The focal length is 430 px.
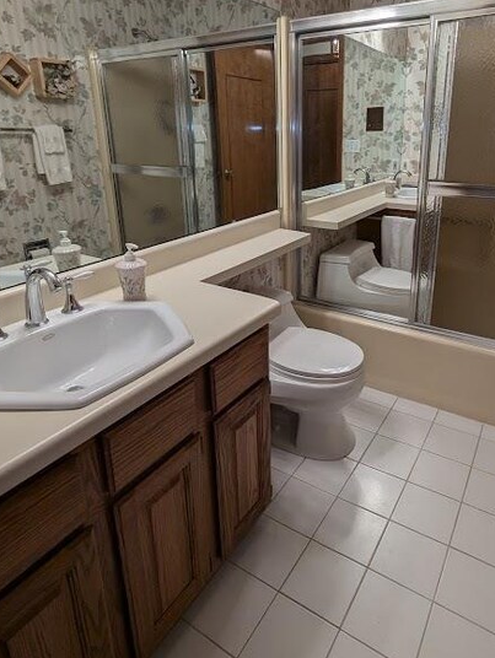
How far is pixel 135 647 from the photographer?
3.89ft

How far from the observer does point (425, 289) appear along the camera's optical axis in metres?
2.02

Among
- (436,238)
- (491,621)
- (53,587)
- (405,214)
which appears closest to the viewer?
(53,587)

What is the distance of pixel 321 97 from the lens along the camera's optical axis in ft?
7.02

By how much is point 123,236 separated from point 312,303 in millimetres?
1245

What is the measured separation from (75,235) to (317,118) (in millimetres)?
1452

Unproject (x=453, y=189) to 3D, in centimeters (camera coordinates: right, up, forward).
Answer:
(90, 61, 174)

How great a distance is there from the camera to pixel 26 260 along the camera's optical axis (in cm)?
131

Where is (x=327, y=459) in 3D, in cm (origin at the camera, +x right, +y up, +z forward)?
(34, -52, 189)

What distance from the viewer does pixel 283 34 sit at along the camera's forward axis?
1.84m

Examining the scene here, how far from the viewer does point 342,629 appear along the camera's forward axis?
52.6 inches

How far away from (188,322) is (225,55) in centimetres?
127

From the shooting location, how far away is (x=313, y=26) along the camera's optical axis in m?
1.79

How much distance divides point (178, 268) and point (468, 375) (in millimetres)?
1390

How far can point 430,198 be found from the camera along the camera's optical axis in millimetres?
1815

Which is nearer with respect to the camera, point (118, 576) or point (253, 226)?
point (118, 576)

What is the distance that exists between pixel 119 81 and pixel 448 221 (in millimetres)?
1446

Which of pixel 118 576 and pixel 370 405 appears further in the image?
pixel 370 405

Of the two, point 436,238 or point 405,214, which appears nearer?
point 436,238

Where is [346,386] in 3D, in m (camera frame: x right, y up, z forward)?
(0.39, -0.20, 1.68)

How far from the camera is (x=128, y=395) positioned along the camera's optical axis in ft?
2.99

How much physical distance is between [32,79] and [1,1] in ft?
0.60

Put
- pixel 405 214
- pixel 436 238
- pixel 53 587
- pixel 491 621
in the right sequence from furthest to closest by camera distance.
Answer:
pixel 405 214 → pixel 436 238 → pixel 491 621 → pixel 53 587
